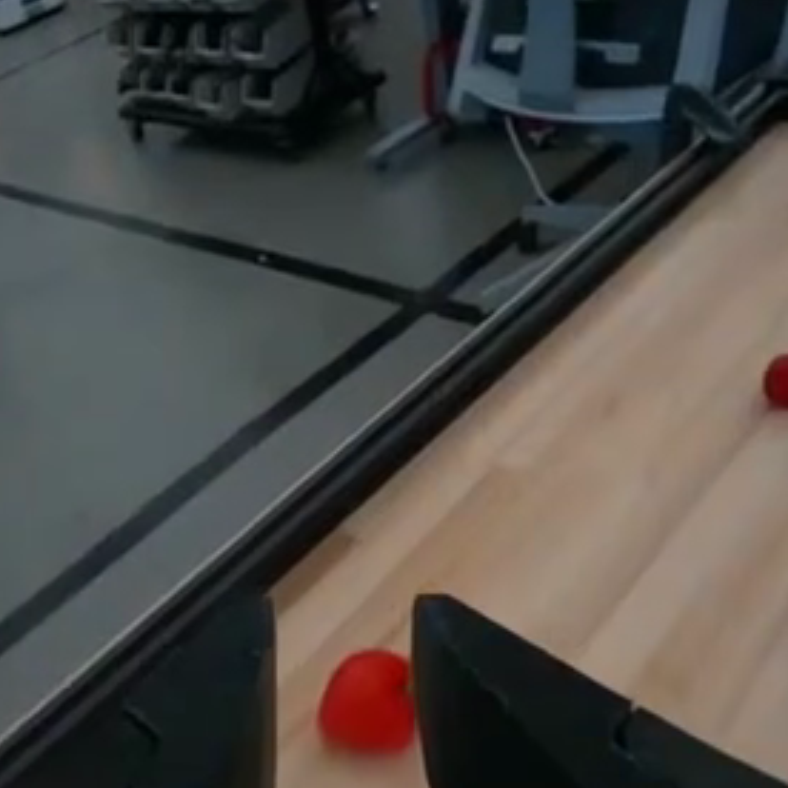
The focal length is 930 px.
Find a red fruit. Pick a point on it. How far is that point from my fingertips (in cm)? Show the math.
Where the fingertips would meet: at (345, 643), depth ~ 11.0 cm
Red fruit: at (364, 706), depth ~ 34.3 cm
Forward = object depth - fingertip depth = 34.3 - 11.0 = 23.3 cm
Right of the fingertips ~ 2.8 cm
Down from the fingertips ~ 6.4 cm
Straight-line distance = sqrt(forward**2 + right**2 + down**2) = sqrt(23.3**2 + 2.8**2 + 6.4**2) = 24.3 cm
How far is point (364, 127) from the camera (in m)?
3.258
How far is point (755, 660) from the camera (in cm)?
34.5
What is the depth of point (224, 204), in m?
3.030
